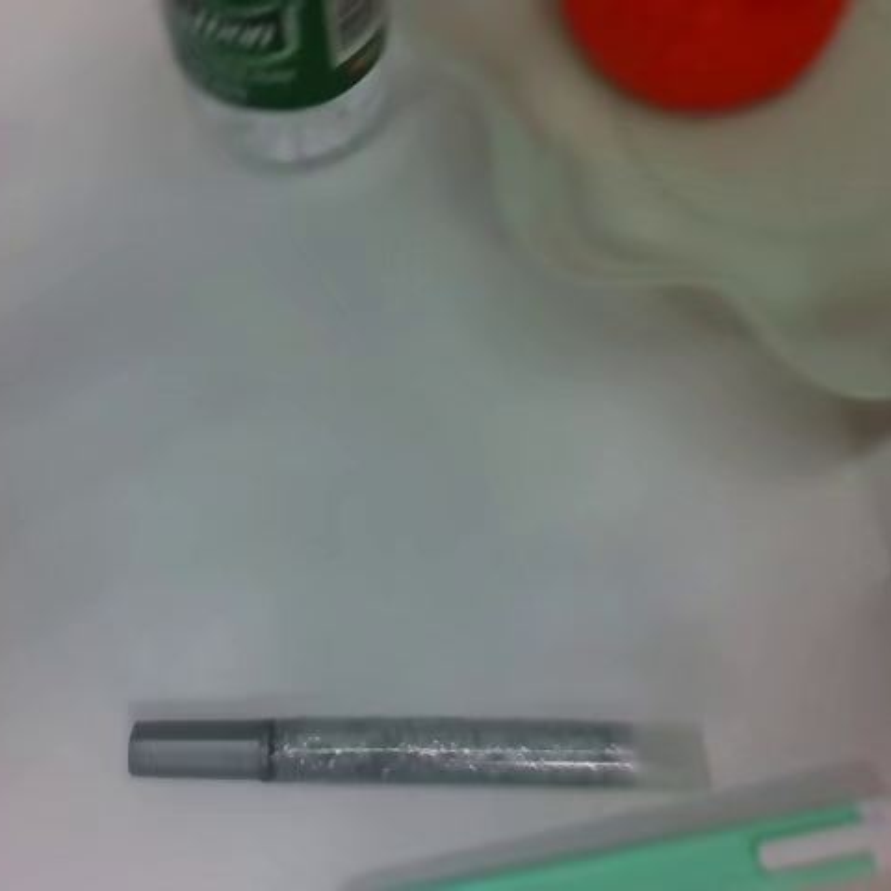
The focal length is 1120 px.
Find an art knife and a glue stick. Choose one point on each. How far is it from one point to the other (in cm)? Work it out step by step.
Art knife: pixel (661, 852), depth ≈ 24.9 cm
Glue stick: pixel (414, 747), depth ≈ 25.5 cm
Offset across the image ≈ 5.8 cm
Depth offset = 25.5 - 24.9 = 0.6 cm
Straight-line distance = √(offset across the image² + depth offset²) = √(5.8² + 0.6²) = 5.8 cm
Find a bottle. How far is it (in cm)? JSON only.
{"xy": [277, 64], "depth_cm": 27.9}
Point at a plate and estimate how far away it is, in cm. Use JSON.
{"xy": [736, 242], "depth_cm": 30.9}
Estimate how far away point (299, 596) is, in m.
0.278
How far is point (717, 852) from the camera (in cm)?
24.9
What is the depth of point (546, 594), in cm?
27.7
